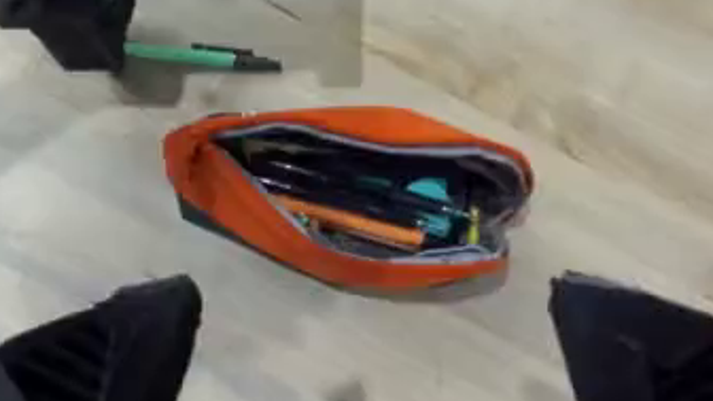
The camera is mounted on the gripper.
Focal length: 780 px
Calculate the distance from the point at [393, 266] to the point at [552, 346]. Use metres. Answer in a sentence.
In the real scene, the point at [393, 266] and the point at [552, 346] are separated by 0.133 m, point to point.
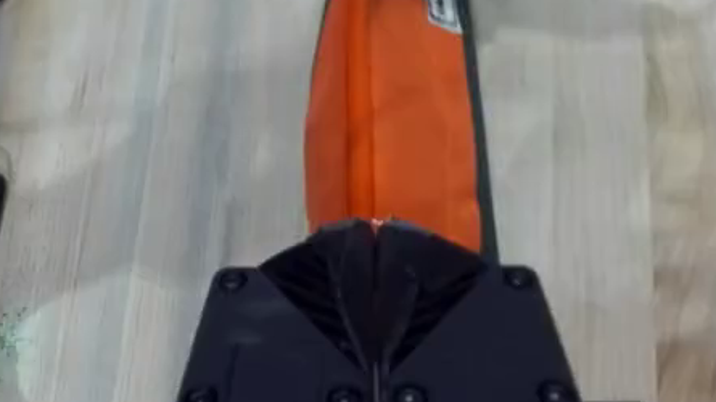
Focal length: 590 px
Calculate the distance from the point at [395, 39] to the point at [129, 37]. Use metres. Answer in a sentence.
In the real scene, the point at [395, 39] and the point at [129, 37] are separated by 0.210 m, point to point.
